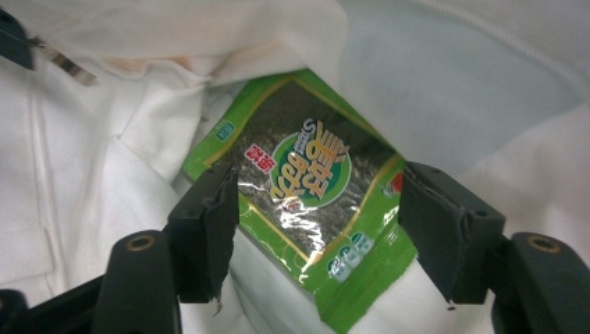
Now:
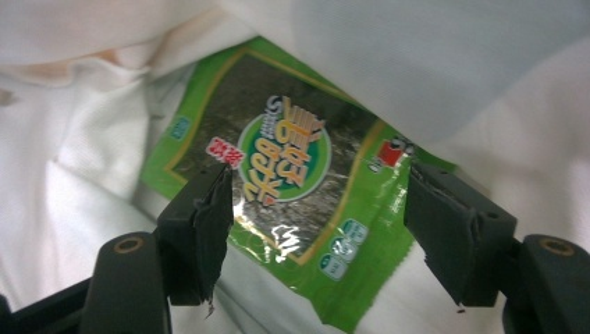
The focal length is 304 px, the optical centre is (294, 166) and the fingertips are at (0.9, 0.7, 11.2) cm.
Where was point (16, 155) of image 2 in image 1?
[86, 127]
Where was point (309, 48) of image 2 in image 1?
[349, 84]
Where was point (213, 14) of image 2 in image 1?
[273, 44]
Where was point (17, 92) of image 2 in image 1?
[99, 77]
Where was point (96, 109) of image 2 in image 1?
[164, 102]
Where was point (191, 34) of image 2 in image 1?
[250, 57]
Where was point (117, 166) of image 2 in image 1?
[166, 152]
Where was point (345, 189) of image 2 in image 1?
[359, 207]
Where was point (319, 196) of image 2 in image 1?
[335, 209]
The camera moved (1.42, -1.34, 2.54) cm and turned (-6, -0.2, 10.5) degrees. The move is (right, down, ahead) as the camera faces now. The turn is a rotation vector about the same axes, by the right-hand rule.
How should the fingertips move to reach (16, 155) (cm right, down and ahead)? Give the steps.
Same point in image 1: (86, 127)
Lens distortion: small
Corrected for the turn = (86, 127) rotated by (6, 0.2, -10.5) degrees = (78, 134)
Disparity in x = 78 - 16 = 62 px
Pixels from centre = 78 - 294 = -216 px
Depth = (focal length × move right - pixels from centre × move ahead) / disparity = (304 × 1.42 - (-216) × 2.54) / 62 = (431.68 - (-548.64)) / 62 = 980.32 / 62 = 15.8 cm
Right of the camera ≈ -14.6 cm
Down from the camera ≈ -0.6 cm
Offset = (right, down, depth) - fingertips = (-14.6, -0.6, 15.8) - (0.9, 0.7, 11.2) = (-15.5, -1.3, 4.6) cm
Between the fingers? no
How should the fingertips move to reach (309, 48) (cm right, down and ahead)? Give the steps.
Same point in image 1: (349, 84)
Lens distortion: small
Corrected for the turn = (349, 84) rotated by (6, 0.2, -10.5) degrees = (333, 40)
Disparity in x = 333 - 309 = 24 px
Pixels from centre = 333 - 294 = 39 px
Depth = (focal length × move right - pixels from centre × move ahead) / disparity = (304 × 1.42 - 39 × 2.54) / 24 = (431.68 - 99.06) / 24 = 332.62 / 24 = 13.9 cm
Right of the camera = (x - centre x) × depth / focal length = (309 - 294) × 13.9 / 304 = 0.7 cm
Down from the camera = (y - centre y) × depth / focal length = (48 - 166) × 13.9 / 304 = -5.4 cm
Offset = (right, down, depth) - fingertips = (0.7, -5.4, 13.9) - (0.9, 0.7, 11.2) = (-0.2, -6.1, 2.7) cm
Between the fingers? no
